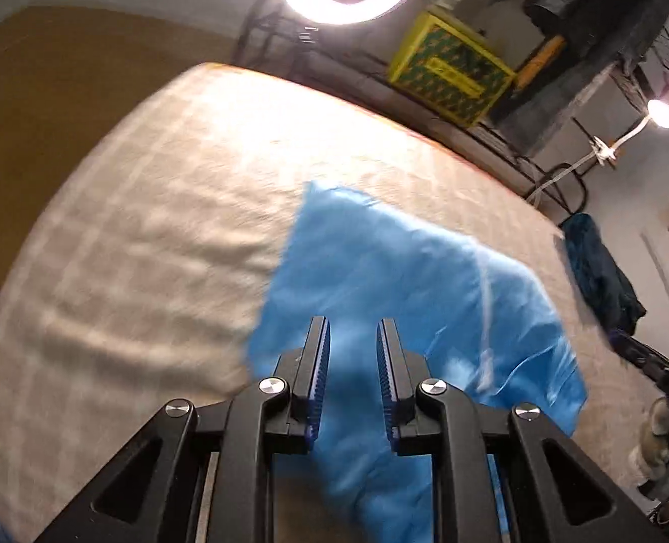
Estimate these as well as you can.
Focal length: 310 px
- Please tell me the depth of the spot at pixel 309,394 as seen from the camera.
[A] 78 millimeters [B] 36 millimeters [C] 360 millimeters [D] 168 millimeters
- A
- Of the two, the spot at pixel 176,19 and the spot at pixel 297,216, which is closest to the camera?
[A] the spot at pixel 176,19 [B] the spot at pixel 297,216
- B
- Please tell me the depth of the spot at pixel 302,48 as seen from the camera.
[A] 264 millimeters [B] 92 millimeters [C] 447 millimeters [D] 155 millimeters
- C
